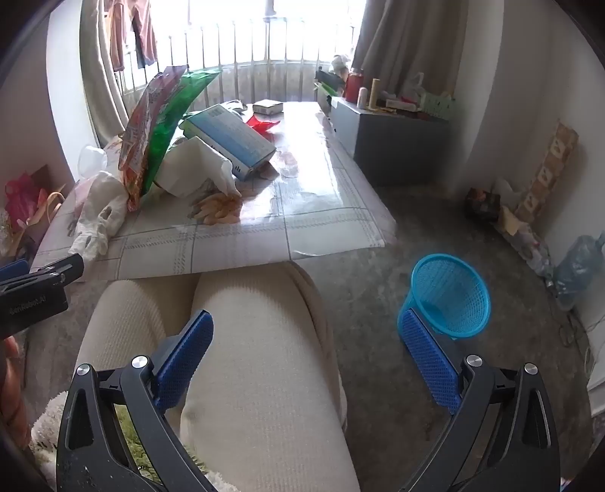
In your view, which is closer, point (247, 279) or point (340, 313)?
point (247, 279)

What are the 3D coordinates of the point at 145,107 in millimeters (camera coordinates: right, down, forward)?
(-226, -195, 216)

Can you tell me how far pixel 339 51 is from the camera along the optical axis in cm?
155.5

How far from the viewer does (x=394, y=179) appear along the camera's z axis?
3.790 ft

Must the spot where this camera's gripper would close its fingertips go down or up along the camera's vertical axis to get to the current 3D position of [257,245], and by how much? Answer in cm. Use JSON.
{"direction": "up", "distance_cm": 4.0}

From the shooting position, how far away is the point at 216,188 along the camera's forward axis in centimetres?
29.4

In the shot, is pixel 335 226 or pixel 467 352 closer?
pixel 335 226

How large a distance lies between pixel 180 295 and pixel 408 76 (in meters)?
1.454

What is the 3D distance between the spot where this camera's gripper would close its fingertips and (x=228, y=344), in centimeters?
9.1

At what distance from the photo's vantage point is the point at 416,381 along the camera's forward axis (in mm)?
544

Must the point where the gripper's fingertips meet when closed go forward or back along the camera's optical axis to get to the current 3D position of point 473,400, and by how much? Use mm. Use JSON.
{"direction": "back", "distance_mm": 85}

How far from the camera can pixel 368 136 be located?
3.063 ft

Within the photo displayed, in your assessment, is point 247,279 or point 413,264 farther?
point 413,264

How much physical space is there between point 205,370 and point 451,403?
0.171m

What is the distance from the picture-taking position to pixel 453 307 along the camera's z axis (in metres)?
0.615

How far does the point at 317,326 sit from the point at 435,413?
1.863 ft

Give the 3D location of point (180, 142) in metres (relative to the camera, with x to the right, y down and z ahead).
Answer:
(-0.191, -0.158, 0.282)

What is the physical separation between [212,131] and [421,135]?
1.068 metres

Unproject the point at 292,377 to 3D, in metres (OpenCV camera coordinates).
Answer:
(-0.013, 0.101, 0.162)

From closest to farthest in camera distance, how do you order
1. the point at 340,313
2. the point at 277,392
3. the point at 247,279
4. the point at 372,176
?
the point at 277,392, the point at 247,279, the point at 340,313, the point at 372,176

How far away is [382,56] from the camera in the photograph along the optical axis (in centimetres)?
88.3

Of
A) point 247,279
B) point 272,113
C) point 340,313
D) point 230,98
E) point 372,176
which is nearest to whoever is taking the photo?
point 247,279

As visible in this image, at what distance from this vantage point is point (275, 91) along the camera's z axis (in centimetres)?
181.5

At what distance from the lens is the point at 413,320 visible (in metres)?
0.096

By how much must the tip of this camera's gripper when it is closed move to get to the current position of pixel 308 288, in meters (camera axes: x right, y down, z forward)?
(-0.002, 0.007, 0.125)

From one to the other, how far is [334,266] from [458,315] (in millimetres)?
457

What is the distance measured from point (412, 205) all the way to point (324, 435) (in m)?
1.147
